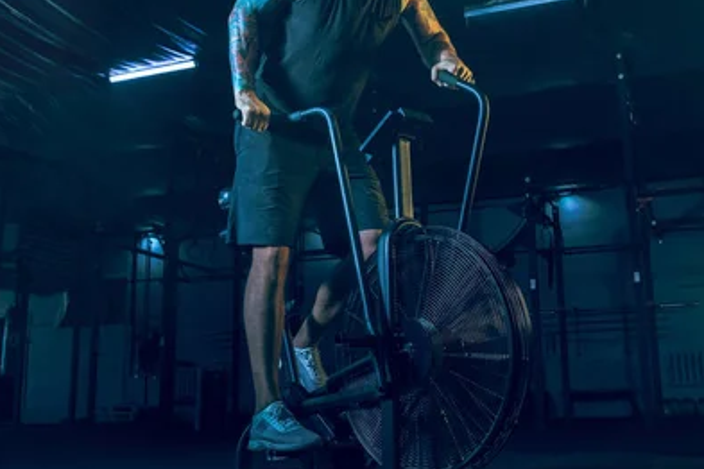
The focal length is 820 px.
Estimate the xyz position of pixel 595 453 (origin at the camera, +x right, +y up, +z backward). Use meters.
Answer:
(1.02, -0.92, -3.52)

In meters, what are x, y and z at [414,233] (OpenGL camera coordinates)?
(0.15, 0.00, -2.03)

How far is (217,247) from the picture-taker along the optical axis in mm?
10594

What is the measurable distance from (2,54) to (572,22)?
412 centimetres

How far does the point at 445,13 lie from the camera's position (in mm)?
5789

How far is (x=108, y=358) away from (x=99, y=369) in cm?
25

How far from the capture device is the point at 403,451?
2062 mm

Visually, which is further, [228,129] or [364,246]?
[228,129]

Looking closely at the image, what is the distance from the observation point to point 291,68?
7.29ft

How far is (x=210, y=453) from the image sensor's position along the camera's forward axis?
4482mm

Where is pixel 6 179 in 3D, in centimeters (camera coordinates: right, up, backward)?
(-377, 60, -890)

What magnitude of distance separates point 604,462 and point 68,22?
14.3 ft

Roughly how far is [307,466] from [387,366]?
1.57 ft

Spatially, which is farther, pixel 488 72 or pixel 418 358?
pixel 488 72

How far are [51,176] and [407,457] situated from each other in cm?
796

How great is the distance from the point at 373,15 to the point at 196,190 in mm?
6526

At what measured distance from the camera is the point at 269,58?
2259mm

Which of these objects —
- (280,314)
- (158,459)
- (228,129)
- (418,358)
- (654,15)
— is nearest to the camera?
(418,358)

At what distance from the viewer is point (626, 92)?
6.30 meters

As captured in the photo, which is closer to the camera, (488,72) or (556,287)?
(488,72)

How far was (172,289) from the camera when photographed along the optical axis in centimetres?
857

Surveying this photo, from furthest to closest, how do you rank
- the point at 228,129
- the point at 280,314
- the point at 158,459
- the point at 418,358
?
the point at 228,129 > the point at 158,459 > the point at 280,314 > the point at 418,358

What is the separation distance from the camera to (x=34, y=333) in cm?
1189
